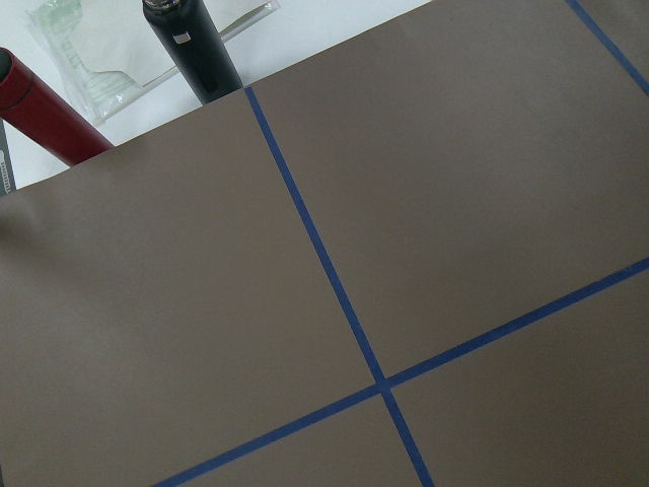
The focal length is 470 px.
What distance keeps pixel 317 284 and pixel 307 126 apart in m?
0.196

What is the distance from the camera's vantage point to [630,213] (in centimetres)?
47.8

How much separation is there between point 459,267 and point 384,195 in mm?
113

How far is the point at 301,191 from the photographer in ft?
1.778

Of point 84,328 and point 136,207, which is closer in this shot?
point 84,328

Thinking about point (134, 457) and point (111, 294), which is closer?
point (134, 457)

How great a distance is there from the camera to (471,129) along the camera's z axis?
0.535 metres

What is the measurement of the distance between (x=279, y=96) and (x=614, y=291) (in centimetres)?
42.8

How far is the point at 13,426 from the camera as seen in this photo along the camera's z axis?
50.5 cm

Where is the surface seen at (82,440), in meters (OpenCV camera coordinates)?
(-0.252, 0.202, 0.489)

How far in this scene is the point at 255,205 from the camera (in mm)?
545

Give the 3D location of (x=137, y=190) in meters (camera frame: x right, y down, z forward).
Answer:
(-0.228, -0.068, 0.574)

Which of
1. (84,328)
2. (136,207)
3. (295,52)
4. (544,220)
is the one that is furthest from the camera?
(295,52)

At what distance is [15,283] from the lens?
0.559m

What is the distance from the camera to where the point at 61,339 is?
0.528 metres

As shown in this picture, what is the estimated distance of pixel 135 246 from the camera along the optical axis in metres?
0.551

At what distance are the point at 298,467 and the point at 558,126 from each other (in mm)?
451

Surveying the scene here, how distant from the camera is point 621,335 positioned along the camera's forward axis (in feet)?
1.455

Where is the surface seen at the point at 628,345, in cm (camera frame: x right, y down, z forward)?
(28.4, 9.3, 44.0)

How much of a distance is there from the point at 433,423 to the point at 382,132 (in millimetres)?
320

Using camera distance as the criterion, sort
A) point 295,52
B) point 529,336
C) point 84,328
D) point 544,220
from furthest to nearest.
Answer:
point 295,52 > point 84,328 > point 544,220 > point 529,336

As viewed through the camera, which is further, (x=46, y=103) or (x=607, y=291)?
(x=46, y=103)

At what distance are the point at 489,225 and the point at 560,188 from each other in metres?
0.086
